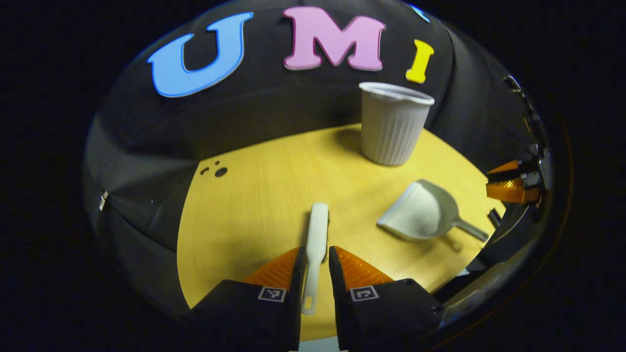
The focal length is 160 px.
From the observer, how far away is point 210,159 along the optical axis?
52.4 centimetres

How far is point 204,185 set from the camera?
41.7cm

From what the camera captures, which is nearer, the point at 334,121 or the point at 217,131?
the point at 217,131

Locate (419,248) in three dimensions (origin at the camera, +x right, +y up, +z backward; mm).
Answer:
(216, -158, -232)

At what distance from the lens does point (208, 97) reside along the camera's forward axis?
313mm

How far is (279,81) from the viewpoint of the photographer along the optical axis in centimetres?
36.8

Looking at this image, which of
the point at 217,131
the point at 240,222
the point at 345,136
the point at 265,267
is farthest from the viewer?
the point at 345,136

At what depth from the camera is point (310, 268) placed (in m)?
0.164

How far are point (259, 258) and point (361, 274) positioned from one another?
0.801 feet

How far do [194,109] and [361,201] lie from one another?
1.799ft

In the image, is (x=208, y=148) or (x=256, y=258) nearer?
(x=256, y=258)

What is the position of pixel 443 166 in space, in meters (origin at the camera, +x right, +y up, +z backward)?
(0.445, 0.047, -0.395)

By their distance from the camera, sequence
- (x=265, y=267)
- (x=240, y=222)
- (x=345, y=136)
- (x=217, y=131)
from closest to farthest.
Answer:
(x=265, y=267) → (x=240, y=222) → (x=217, y=131) → (x=345, y=136)

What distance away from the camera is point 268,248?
0.275 metres

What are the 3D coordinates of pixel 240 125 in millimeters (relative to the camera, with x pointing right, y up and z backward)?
(-241, 203, -454)

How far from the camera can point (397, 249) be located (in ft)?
0.802

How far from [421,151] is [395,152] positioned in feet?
0.674

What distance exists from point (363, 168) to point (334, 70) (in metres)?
0.369

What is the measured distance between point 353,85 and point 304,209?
496 mm

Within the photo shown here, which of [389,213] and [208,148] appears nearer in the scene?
[389,213]

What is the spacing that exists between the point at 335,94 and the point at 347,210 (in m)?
0.437

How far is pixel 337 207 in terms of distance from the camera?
1.108 ft

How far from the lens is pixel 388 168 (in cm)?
41.2
